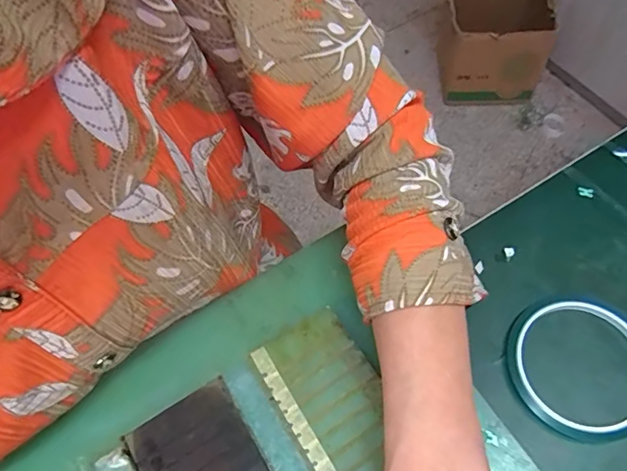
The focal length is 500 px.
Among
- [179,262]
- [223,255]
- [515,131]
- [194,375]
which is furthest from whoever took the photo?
[515,131]

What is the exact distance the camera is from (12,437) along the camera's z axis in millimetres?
267

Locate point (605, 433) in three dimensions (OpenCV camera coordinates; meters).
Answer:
(0.172, 0.116, 0.279)

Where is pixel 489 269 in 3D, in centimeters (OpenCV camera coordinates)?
(12.5, 2.4, 34.8)

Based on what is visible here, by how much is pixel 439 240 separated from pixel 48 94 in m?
0.19

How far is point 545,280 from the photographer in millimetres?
335

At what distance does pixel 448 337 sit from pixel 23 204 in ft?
0.67

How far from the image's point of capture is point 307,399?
0.993 feet

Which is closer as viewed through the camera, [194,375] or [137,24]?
[137,24]

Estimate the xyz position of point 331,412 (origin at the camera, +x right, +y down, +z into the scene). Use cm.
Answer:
(1.1, 10.8, 29.7)

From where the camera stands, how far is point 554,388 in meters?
0.29

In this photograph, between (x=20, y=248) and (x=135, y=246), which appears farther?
(x=135, y=246)

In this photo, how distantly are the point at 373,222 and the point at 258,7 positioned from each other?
120 mm

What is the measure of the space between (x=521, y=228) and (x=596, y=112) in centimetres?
114.7

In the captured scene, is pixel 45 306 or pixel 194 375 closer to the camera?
pixel 45 306

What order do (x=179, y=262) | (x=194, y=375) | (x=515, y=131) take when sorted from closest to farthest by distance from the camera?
(x=179, y=262), (x=194, y=375), (x=515, y=131)

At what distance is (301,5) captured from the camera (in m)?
0.24

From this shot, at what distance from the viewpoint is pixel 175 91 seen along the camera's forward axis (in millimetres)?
249

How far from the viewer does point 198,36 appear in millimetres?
240

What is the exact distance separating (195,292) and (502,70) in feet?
3.93

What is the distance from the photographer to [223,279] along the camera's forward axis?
1.027 ft

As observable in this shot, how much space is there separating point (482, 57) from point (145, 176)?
3.963ft

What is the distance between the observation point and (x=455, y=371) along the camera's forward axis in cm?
24.5
